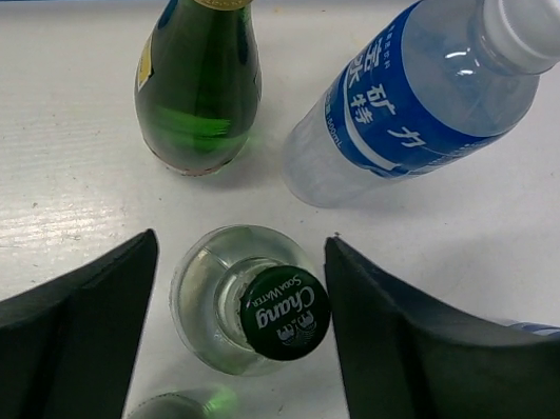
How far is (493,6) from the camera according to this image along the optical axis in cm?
12.3

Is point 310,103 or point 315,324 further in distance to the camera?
point 310,103

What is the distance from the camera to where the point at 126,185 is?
269mm

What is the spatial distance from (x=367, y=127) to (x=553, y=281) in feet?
0.873

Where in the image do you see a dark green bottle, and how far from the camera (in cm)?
(199,77), 16.0 cm

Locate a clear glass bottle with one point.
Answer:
(236,308)

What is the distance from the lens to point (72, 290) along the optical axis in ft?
0.295

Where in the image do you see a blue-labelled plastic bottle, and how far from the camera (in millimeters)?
(416, 98), 148 millimeters

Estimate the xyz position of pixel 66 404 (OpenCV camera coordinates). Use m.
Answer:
(-0.042, 0.039, 0.080)

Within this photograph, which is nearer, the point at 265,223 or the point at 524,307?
the point at 265,223

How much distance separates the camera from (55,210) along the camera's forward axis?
0.839 feet

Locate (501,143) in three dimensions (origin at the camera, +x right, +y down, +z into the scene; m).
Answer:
(0.184, -0.055, 0.351)

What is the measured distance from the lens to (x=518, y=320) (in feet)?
1.092

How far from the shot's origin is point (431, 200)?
1.072ft

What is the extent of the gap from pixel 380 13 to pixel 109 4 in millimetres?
213

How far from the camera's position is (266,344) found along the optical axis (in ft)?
0.374

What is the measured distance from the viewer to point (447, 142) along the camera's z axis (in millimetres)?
157

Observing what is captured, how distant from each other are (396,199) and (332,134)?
0.132 meters

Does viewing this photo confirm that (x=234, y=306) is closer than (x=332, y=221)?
Yes
